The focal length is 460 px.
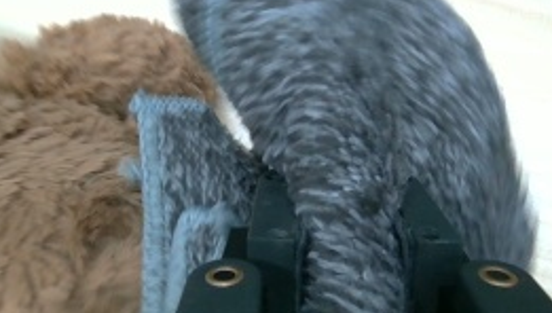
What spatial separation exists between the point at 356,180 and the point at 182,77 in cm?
13.3

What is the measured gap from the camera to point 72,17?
0.275 meters

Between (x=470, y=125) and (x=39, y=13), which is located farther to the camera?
(x=39, y=13)

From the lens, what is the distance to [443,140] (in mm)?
108

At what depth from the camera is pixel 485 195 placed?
0.106 meters

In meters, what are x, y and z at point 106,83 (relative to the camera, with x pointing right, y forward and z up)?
(-0.065, 0.181, 0.028)

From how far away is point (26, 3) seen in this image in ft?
0.922

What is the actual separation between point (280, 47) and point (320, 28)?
0.011m

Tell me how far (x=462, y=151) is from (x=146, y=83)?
129 mm

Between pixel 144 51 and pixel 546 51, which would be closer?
pixel 144 51

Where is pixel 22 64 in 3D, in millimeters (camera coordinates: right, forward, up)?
(-94, 175, 34)

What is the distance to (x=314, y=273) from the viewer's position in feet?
0.257

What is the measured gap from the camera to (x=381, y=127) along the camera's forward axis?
0.096 m

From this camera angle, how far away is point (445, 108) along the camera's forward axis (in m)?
0.112

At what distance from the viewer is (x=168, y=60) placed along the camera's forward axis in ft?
0.645

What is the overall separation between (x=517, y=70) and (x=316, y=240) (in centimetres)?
21.4

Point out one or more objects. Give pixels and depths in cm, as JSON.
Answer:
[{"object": "grey knitted garment", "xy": [345, 163], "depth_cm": 8.6}]

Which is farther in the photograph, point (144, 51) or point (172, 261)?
point (144, 51)
